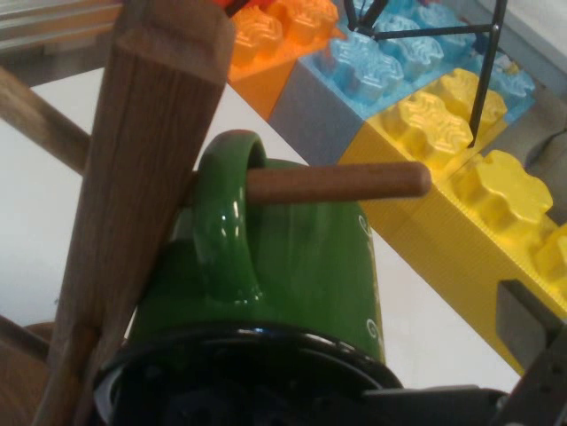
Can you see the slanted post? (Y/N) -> Y
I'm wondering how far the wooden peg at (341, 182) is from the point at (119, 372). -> about 7.4 cm
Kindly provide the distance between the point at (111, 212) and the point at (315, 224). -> about 5.9 cm
